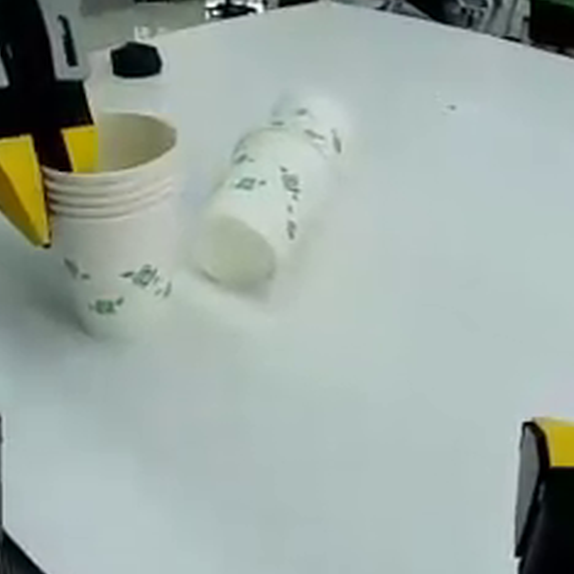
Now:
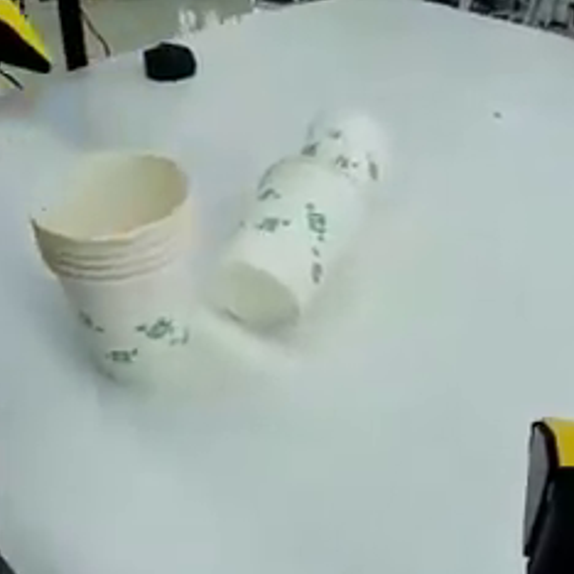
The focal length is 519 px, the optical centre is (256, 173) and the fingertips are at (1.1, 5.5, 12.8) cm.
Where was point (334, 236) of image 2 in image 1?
[306, 199]
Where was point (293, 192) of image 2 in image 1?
[266, 157]
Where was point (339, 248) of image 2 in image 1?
[311, 211]
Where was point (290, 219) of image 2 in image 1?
[266, 180]
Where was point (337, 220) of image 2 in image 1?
[308, 185]
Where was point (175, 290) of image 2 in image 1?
[161, 237]
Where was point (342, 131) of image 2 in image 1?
[308, 108]
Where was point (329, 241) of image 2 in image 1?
[302, 202]
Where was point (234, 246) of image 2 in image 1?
[213, 204]
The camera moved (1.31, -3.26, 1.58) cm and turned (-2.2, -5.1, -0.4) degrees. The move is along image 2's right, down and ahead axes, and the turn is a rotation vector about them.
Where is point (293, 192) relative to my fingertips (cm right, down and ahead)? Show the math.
Match in image 1: (266, 157)
Lens distortion: small
Corrected for the turn = (266, 157) rotated by (2.2, 5.1, 0.4) degrees = (313, 137)
Parallax in y = 137 − 192 = -55 px
Pixels from centre = 137 − 173 = -36 px
Depth = (focal length × move down − pixels from centre × move ahead) / parallax = (519 × (-3.26) − (-36) × 1.58) / (-55) = (-1691.94 − (-56.88)) / (-55) = -1635.06 / (-55) = 29.7 cm
Right of the camera = (x − centre x) × depth / focal length = (293 − 256) × 29.7 / 519 = 2.1 cm
Down from the camera = (y − centre y) × depth / focal length = (192 − 173) × 29.7 / 519 = 1.1 cm
From the fingertips = (right, down, depth) − fingertips = (2.1, 1.1, 29.7) − (1.1, 5.5, 12.8) = (1.0, -4.4, 16.9) cm
Is that point where the fingertips would close? no
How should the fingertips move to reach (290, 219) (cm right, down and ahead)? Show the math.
Match in image 1: (266, 180)
Lens distortion: small
Corrected for the turn = (266, 180) rotated by (2.2, 5.1, 0.4) degrees = (312, 160)
Parallax in y = 160 − 219 = -59 px
Pixels from centre = 160 − 173 = -13 px
Depth = (focal length × move down − pixels from centre × move ahead) / parallax = (519 × (-3.26) − (-13) × 1.58) / (-59) = (-1691.94 − (-20.54)) / (-59) = -1671.4 / (-59) = 28.3 cm
Right of the camera = (x − centre x) × depth / focal length = (290 − 256) × 28.3 / 519 = 1.9 cm
Down from the camera = (y − centre y) × depth / focal length = (219 − 173) × 28.3 / 519 = 2.5 cm
From the fingertips = (right, down, depth) − fingertips = (1.9, 2.5, 28.3) − (1.1, 5.5, 12.8) = (0.8, -3.0, 15.5) cm
Is that point where the fingertips would close? no
